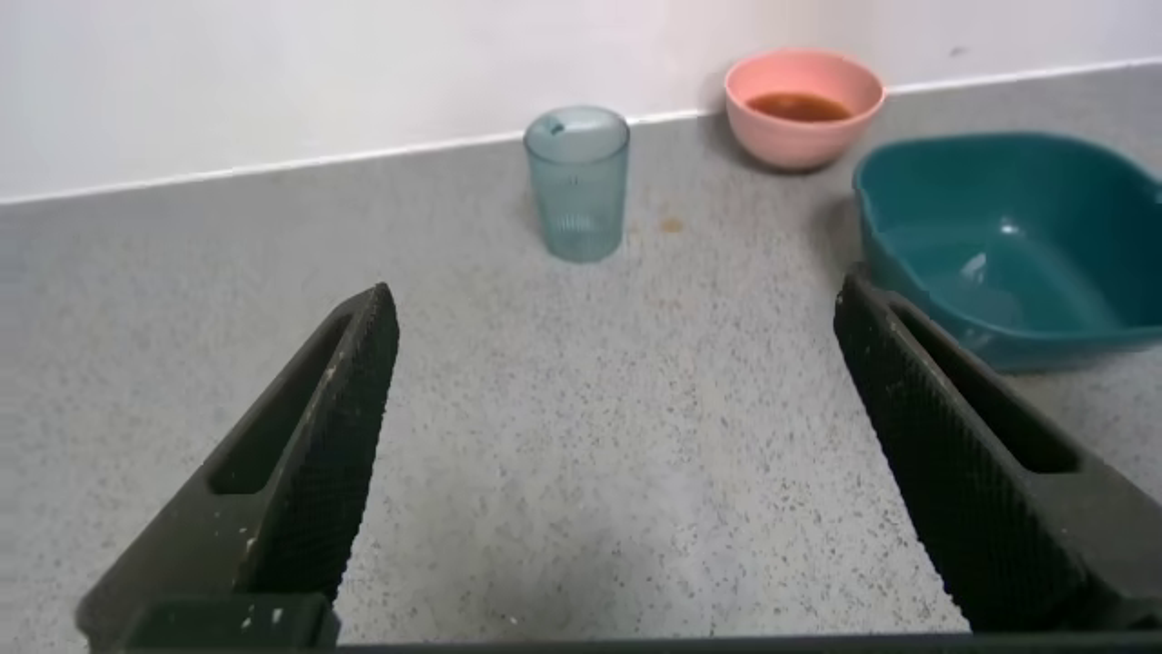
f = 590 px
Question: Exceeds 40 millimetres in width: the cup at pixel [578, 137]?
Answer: yes

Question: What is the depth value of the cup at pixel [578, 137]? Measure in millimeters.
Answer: 498

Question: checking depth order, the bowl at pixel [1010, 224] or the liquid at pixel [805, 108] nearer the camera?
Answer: bowl

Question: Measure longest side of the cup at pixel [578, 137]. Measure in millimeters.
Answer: 129

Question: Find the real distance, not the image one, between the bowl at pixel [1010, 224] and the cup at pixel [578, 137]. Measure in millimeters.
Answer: 373

